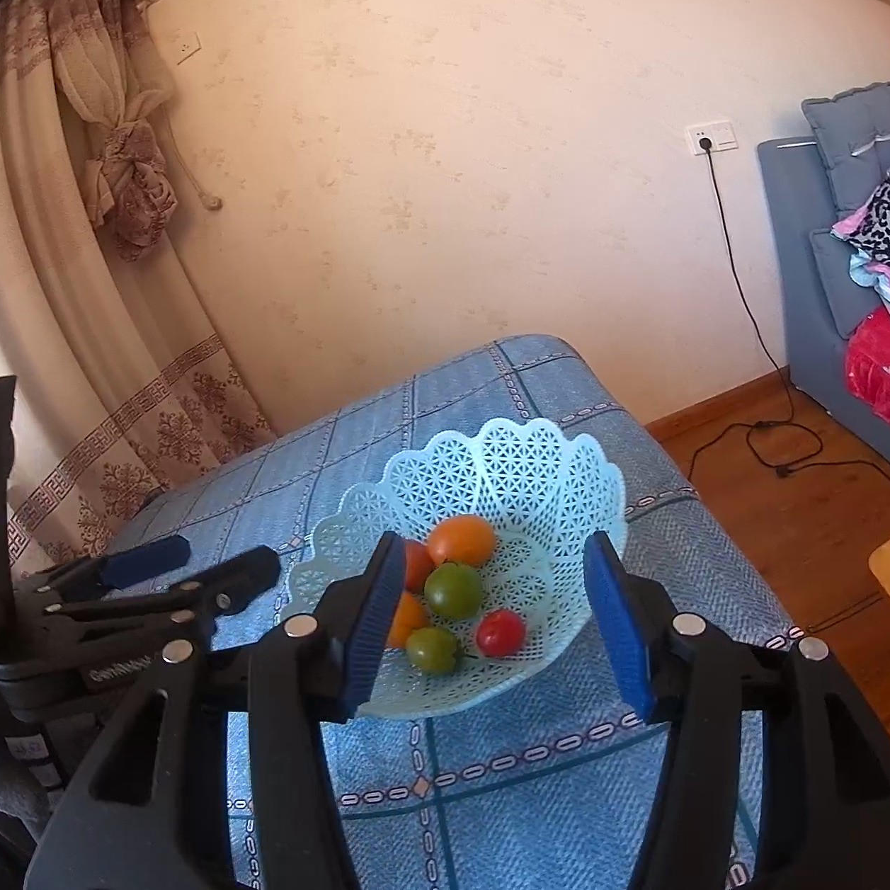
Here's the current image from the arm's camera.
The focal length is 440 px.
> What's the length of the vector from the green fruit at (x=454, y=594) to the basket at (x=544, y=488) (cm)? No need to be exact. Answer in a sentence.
The direct distance between the green fruit at (x=454, y=594) and the basket at (x=544, y=488) works out to 10 centimetres.
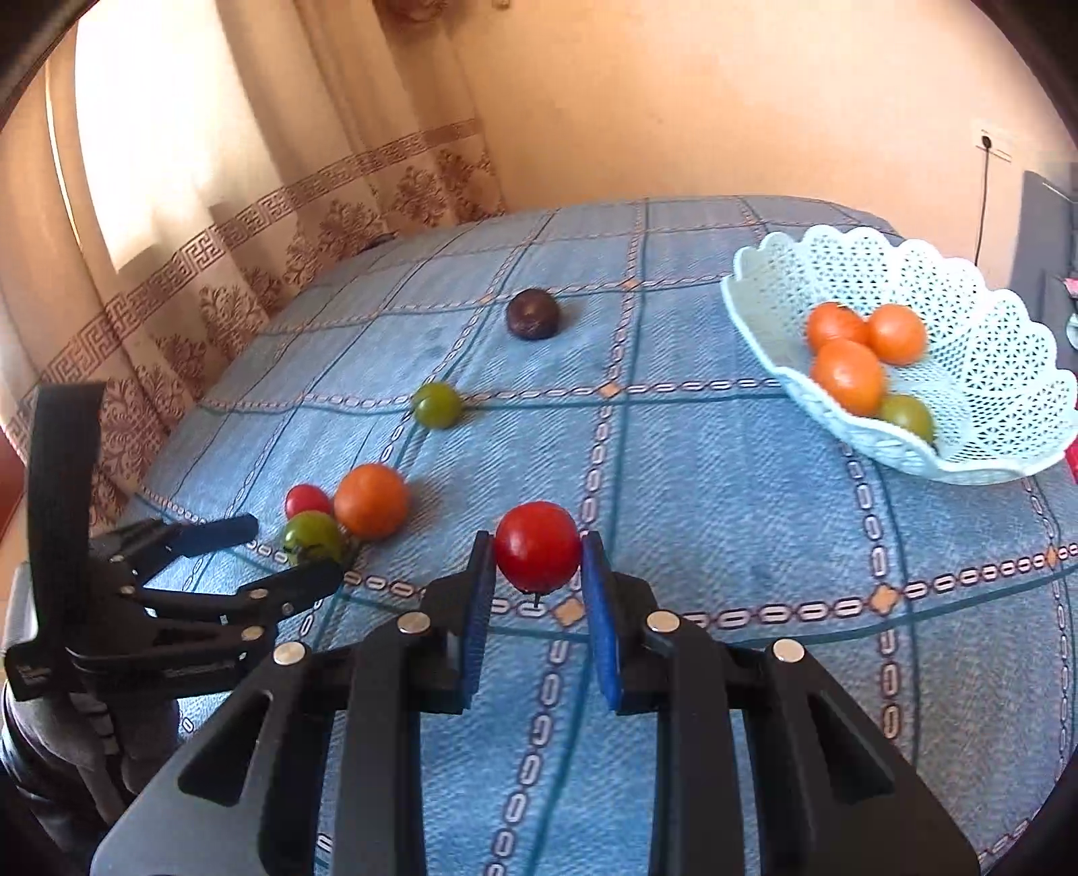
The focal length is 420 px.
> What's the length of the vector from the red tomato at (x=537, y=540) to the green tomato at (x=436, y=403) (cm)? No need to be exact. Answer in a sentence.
The direct distance between the red tomato at (x=537, y=540) and the green tomato at (x=436, y=403) works out to 14 centimetres.
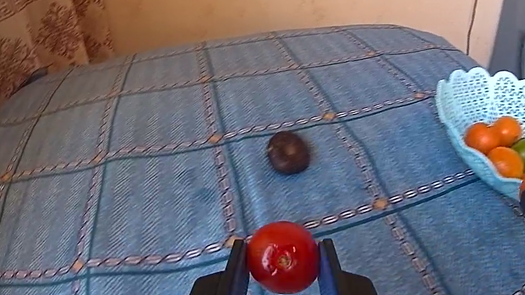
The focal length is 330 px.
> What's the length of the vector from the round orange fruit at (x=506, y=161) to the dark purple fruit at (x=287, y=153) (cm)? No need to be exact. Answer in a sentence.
The direct distance between the round orange fruit at (x=506, y=161) and the dark purple fruit at (x=287, y=153) works out to 21 centimetres.
